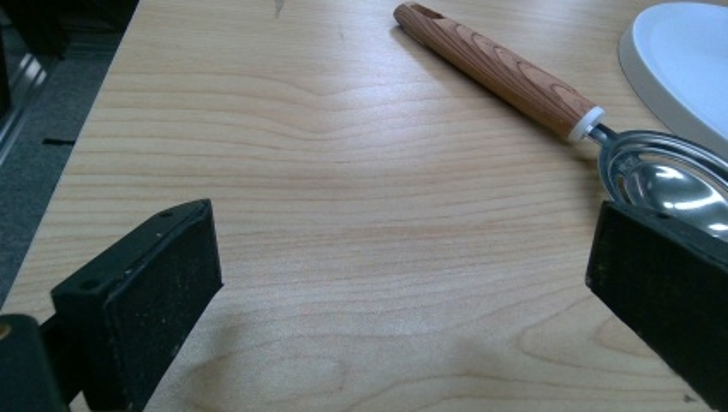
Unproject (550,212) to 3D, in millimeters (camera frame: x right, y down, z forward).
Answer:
(74, 2, 148)

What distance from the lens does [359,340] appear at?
108 millimetres

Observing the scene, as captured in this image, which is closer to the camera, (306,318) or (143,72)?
(306,318)

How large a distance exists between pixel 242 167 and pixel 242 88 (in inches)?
1.85

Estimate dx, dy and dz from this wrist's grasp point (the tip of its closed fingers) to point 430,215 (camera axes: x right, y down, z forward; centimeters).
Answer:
(1.5, 0.1, 2.7)

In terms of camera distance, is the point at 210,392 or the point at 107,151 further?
the point at 107,151

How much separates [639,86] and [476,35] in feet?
0.34

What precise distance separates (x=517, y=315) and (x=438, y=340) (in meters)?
0.03

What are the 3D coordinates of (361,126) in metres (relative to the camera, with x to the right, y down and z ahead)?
(-0.001, -0.035, 0.162)

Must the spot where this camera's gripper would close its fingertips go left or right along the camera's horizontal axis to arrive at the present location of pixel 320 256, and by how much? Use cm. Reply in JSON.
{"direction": "left", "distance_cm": 2.4}

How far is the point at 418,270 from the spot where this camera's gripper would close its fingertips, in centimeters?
2.5

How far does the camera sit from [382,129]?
0.532 feet

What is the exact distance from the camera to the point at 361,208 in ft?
0.45

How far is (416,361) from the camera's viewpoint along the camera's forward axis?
0.11 meters

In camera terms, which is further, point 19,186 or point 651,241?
point 19,186

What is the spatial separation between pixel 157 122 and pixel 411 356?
0.13m

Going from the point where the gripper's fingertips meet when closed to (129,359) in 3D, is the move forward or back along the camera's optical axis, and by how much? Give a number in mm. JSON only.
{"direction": "back", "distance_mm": 55}

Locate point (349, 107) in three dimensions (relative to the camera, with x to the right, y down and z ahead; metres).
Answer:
(-0.007, -0.045, 0.168)

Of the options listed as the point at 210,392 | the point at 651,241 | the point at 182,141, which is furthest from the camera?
the point at 182,141

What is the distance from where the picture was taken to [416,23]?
203mm

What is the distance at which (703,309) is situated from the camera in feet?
0.21

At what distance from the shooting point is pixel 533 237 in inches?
5.47

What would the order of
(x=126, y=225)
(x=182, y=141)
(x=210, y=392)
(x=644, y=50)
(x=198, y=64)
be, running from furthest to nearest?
(x=644, y=50) > (x=198, y=64) > (x=182, y=141) > (x=126, y=225) > (x=210, y=392)

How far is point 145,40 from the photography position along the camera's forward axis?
17.7cm

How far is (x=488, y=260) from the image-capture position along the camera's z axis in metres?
0.13

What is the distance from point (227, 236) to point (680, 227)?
0.389 feet

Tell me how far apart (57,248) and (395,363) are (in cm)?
10.7
